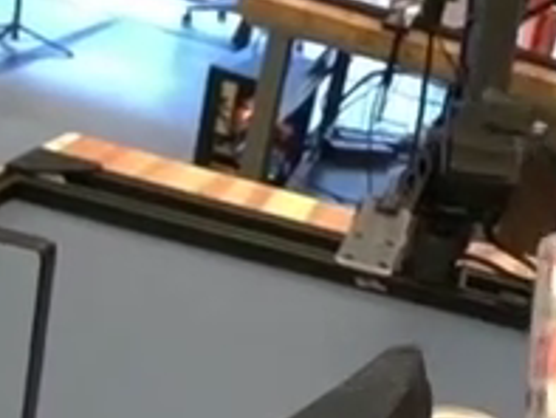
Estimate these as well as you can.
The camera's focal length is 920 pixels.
**Question:** How far off is the spot at pixel column 207, row 12 from the spot at pixel column 55, row 182? Report lengths in inches.
**Answer:** 168 in

**Question:** Check: the spot at pixel column 399, row 340 nearer than 50 in to camera? Answer yes or no.
**Answer:** Yes

**Question:** Is the spot at pixel column 303, row 281 or the spot at pixel column 207, row 12 the nearer one?
**Answer:** The spot at pixel column 303, row 281

**Question:** What's the camera depth reading for the spot at pixel column 320, row 255? Report lengths in inches.
**Answer:** 35 in

**Question:** What's the distance from my viewpoint to the spot at pixel column 424, row 320? Report lengths in inches.
**Answer:** 32 in

**Question:** How do the spot at pixel column 162, row 309 and the spot at pixel column 55, row 182 compare, which is closer to the camera?
**Answer:** The spot at pixel column 162, row 309

**Question:** Tell me how far it is between the spot at pixel column 424, row 320 and the spot at pixel column 399, row 340. Report lengths in inches.
**Answer:** 2 in

